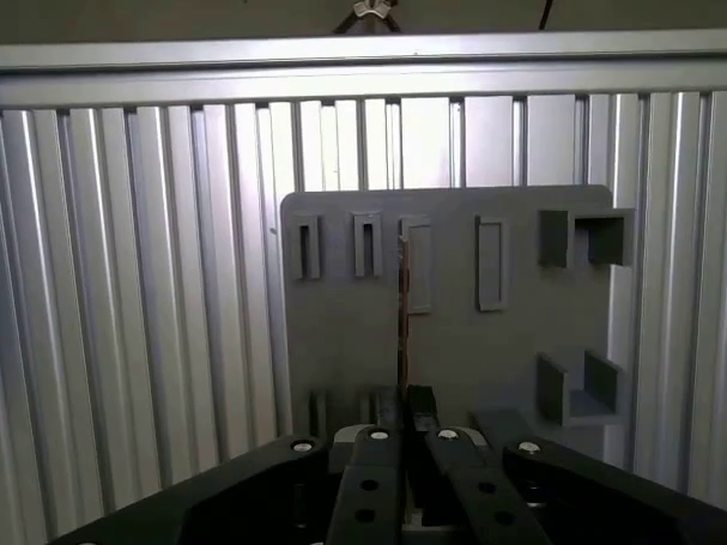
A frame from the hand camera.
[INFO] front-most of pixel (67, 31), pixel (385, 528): pixel (385, 528)
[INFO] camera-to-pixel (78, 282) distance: 29.7 centimeters
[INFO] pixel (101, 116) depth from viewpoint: 28.4 centimeters
